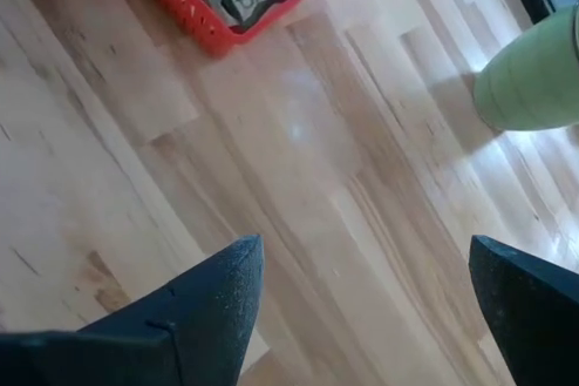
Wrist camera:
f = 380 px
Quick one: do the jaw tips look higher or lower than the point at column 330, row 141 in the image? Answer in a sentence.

In the image, the jaw tips appear lower than the point at column 330, row 141.

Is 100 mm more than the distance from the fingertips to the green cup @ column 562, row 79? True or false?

false

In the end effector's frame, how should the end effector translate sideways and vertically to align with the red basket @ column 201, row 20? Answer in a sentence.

In gripper coordinates, pointing the fingers straight at the red basket @ column 201, row 20 calls for a shift of 8.5 cm left and 6.7 cm up.

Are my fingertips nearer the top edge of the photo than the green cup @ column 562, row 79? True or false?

False.

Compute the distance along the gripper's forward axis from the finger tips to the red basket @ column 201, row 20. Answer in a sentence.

Only counting the approach direction, the red basket @ column 201, row 20 is forward of the fingertip plane by 13.2 cm.

